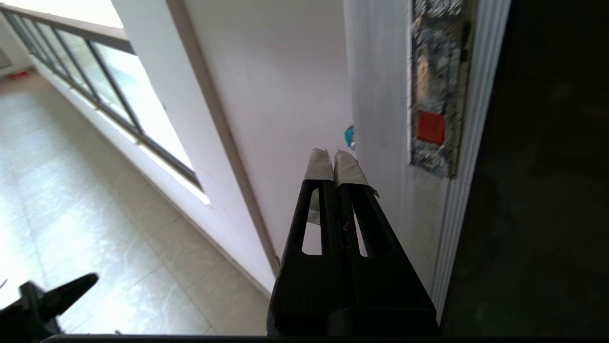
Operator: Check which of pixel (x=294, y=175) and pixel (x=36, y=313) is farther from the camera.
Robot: Pixel (x=294, y=175) is more distant.
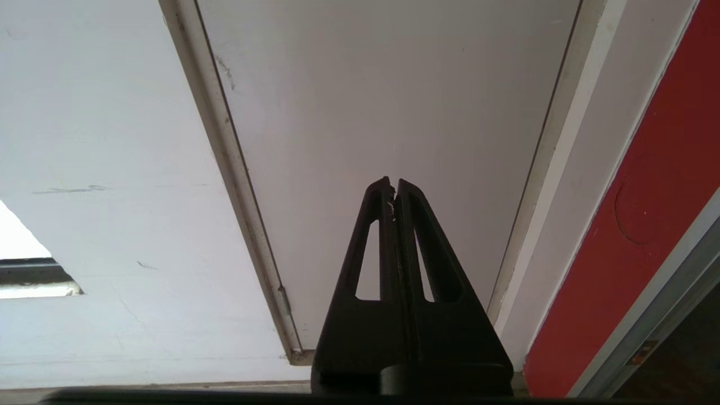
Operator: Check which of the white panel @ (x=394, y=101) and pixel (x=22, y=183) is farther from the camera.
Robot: Pixel (x=22, y=183) is more distant.
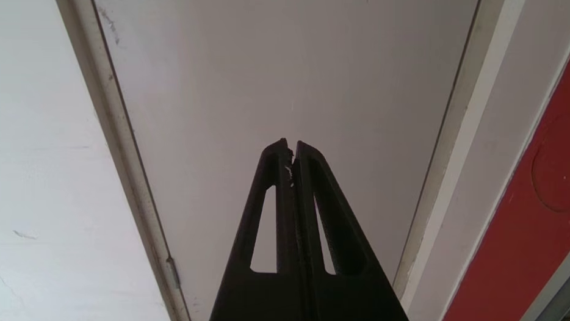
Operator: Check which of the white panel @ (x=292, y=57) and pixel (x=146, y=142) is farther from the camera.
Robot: Pixel (x=146, y=142) is more distant.
